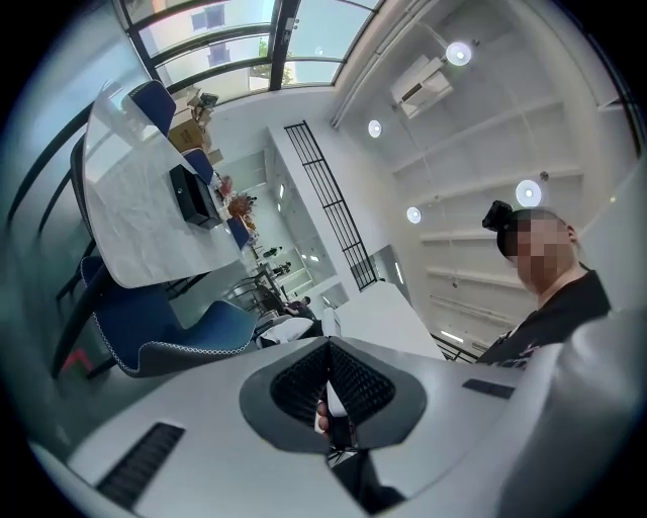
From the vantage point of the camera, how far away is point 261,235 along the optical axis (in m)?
6.103

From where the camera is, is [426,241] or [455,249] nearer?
[455,249]

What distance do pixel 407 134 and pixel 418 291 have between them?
583.1 centimetres

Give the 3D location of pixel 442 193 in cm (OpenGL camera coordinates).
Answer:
(367.0, 213.0, -391.3)

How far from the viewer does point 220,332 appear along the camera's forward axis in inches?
16.27

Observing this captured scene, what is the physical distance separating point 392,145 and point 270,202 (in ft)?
17.059

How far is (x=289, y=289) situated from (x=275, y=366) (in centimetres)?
617.9

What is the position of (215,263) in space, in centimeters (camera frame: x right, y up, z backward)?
(-48.1, -1.0, -59.0)

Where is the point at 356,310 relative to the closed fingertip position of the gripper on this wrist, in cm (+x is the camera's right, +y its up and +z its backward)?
(82.6, -126.8, -389.3)

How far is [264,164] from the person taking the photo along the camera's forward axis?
208.50 inches

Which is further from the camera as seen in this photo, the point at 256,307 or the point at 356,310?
the point at 356,310

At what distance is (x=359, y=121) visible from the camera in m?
4.313

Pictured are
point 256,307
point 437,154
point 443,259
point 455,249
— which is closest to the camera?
point 256,307

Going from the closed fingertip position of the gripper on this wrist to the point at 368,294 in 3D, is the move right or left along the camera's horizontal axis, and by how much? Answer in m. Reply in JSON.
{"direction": "right", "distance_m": 1.274}

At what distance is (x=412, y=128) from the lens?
344.7cm

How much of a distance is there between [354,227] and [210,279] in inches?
162.94

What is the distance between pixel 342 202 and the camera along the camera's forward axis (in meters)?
4.682

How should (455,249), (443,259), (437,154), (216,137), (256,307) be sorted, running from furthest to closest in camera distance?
(443,259)
(455,249)
(437,154)
(216,137)
(256,307)

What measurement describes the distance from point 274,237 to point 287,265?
4.527 ft

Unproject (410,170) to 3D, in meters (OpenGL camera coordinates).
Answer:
(2.938, 3.132, -4.430)

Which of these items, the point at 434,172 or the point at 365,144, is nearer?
the point at 434,172

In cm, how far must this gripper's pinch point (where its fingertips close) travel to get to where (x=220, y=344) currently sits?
39.6

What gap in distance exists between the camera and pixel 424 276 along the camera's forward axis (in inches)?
226.04

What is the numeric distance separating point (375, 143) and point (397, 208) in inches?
102.29

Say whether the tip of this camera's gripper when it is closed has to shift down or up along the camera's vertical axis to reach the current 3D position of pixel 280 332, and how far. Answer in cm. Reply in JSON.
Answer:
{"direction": "down", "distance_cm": 62.9}

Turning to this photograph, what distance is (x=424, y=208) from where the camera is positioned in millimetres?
4762

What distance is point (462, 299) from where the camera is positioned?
4.669 metres
